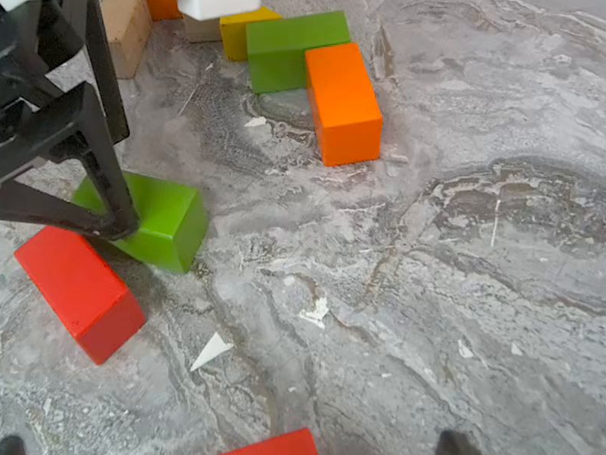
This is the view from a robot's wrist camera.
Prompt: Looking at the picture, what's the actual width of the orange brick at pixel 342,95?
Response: 0.033 m.

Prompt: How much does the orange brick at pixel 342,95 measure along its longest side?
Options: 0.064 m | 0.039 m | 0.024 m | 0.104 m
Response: 0.064 m

